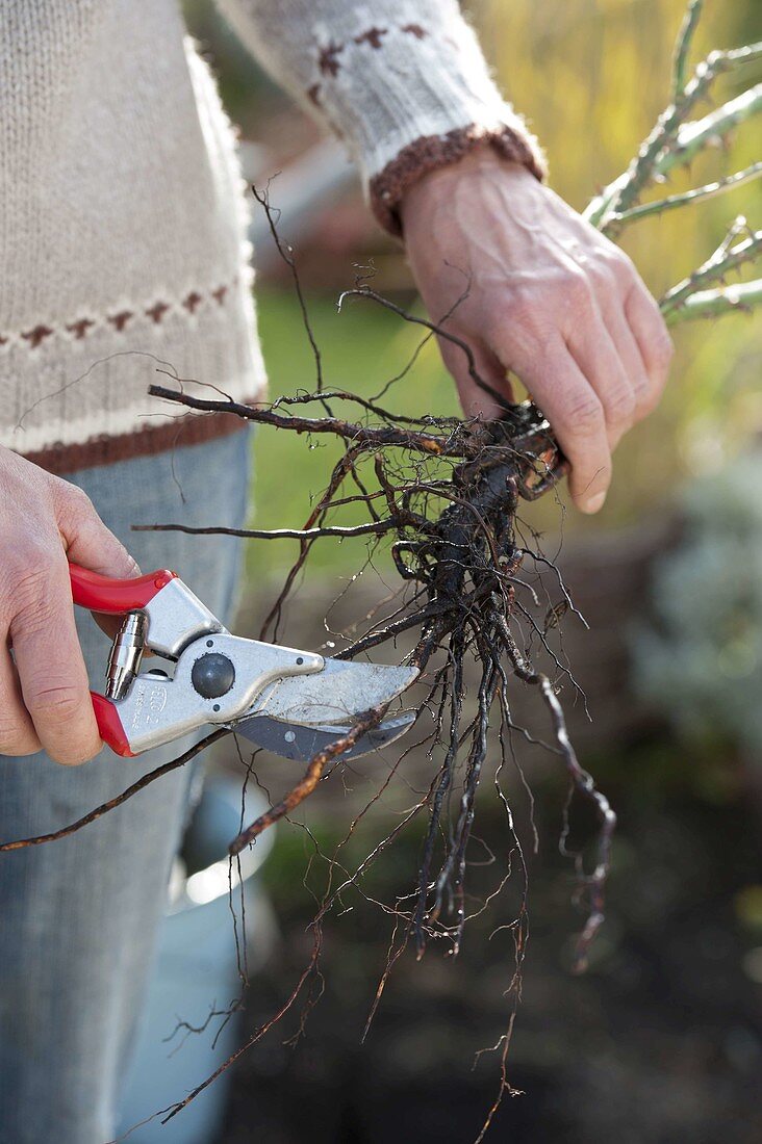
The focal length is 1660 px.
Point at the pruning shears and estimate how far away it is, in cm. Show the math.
Position in the image: (224, 677)
Edge pixels: (76, 602), (409, 725)
Span in pixels = √((409 − 76)² + (725 − 602)²) = 355 px
True span ≈ 14.5 cm
Distance from the camera = focal length × true span ÷ span in pixels = 1660 × 14.5 ÷ 355 = 67.8 cm
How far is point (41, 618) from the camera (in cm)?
62.0
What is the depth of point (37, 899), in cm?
83.3
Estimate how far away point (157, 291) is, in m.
0.778
